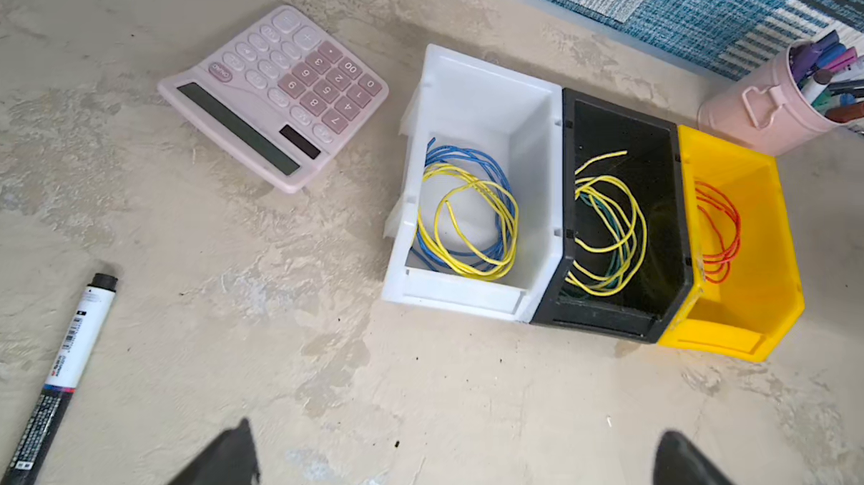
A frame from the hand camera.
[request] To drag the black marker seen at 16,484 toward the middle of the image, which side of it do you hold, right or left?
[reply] right
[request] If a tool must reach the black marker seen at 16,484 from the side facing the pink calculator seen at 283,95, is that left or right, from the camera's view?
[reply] right
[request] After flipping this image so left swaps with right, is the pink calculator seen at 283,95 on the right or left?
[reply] right
